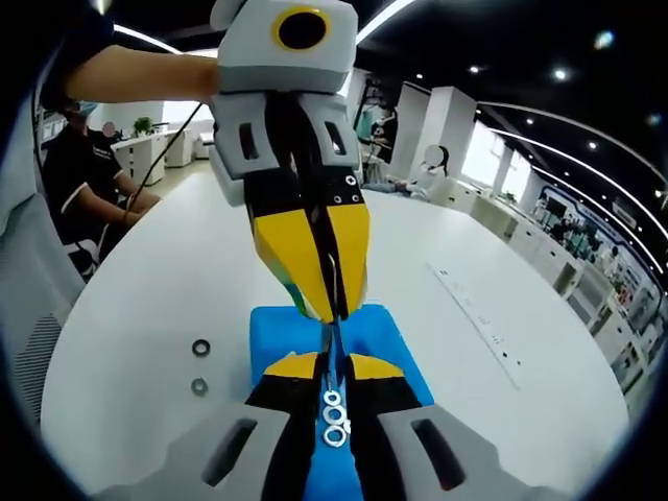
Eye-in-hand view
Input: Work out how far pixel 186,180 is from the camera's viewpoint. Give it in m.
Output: That's 0.526 meters.
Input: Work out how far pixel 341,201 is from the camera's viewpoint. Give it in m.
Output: That's 0.097 meters.
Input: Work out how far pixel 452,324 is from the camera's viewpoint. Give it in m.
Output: That's 0.274 meters.
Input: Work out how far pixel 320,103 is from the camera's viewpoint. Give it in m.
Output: That's 0.110 meters.
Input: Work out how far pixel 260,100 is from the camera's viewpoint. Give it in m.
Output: That's 0.096 meters.
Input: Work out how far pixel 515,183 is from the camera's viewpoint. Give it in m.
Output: That's 4.005 meters.
